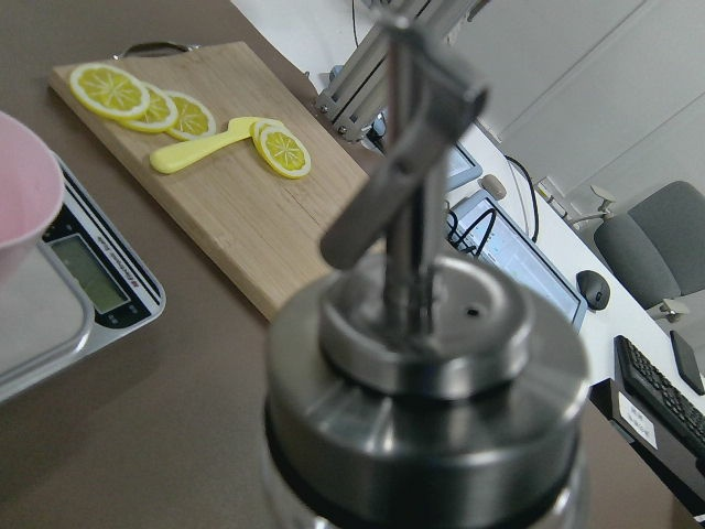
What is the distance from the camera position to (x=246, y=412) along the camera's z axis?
1.119 feet

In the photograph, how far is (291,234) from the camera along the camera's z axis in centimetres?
44.0

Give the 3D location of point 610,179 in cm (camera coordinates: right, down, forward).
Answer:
(114.1, -37.2, 226.0)

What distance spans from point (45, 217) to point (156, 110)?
0.240m

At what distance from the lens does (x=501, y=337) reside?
13.8cm

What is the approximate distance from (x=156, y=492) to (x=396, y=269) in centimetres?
22.3

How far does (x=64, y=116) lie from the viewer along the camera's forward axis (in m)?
0.385

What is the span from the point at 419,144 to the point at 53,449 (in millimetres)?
254

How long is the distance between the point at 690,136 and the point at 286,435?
2427mm

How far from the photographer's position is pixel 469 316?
14.4 cm

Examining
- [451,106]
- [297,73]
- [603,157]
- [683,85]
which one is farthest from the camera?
[603,157]

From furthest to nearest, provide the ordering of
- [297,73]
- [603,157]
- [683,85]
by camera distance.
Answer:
1. [603,157]
2. [683,85]
3. [297,73]

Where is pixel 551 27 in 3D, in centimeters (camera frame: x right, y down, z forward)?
(82.4, -98.4, 212.1)

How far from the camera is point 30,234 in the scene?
0.624 feet

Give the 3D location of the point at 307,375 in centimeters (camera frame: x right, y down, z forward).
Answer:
(-1.3, 3.2, 14.3)

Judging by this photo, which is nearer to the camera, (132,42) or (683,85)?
(132,42)

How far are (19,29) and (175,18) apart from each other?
175mm

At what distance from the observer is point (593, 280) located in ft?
3.483

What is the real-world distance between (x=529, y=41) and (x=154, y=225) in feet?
7.264

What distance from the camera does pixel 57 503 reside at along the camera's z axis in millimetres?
252

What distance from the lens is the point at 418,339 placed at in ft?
0.448

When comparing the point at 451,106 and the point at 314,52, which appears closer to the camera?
the point at 451,106

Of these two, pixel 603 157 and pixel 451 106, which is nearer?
pixel 451 106
